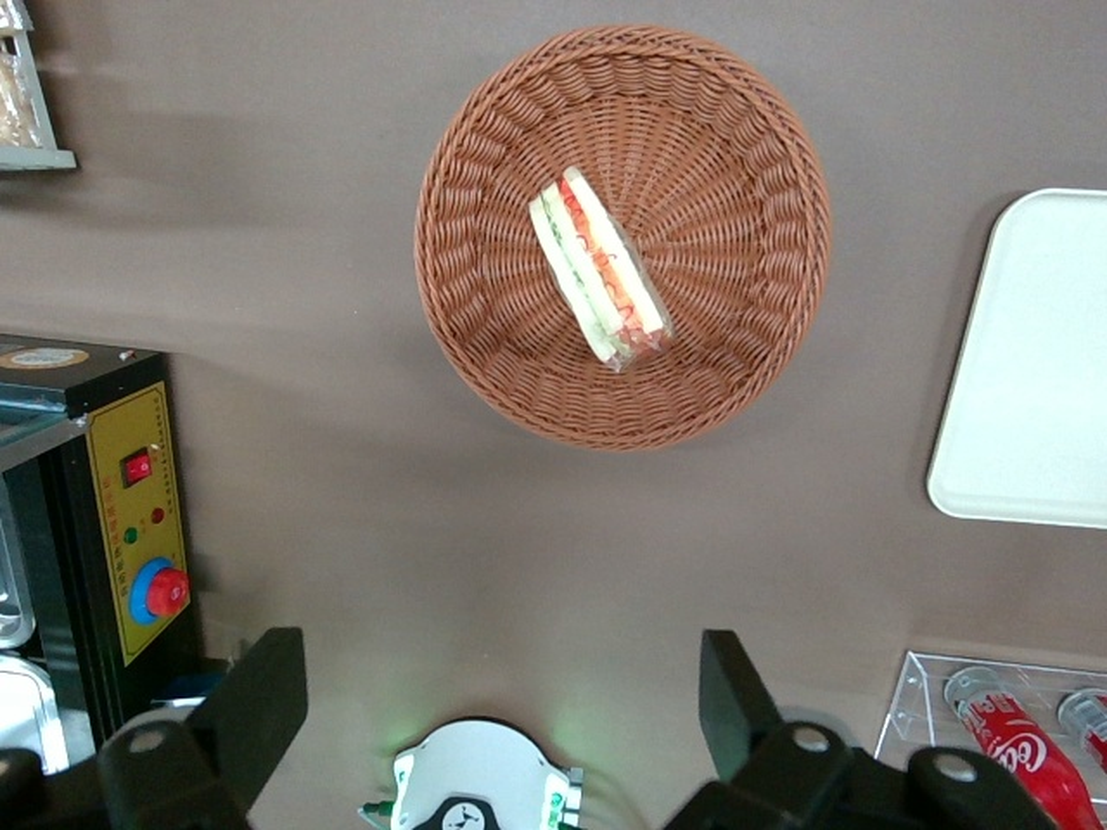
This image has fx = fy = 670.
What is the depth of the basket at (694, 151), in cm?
46.9
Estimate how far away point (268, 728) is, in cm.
12.9
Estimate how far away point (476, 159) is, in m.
0.484
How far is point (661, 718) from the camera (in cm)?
68.3
